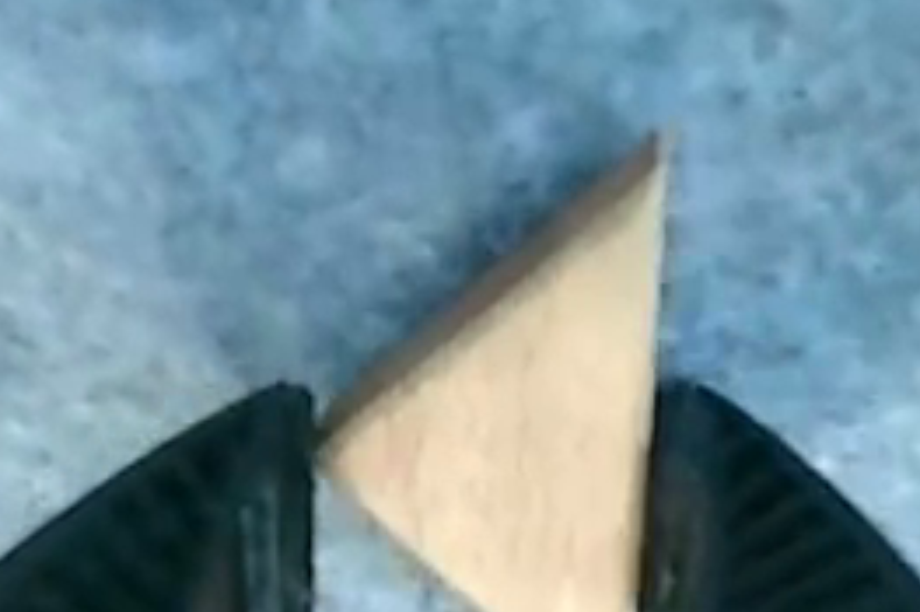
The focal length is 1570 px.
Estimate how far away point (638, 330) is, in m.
0.110
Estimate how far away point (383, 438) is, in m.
0.115
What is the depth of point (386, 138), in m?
0.111
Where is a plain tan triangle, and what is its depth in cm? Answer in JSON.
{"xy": [494, 442], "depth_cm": 11.3}
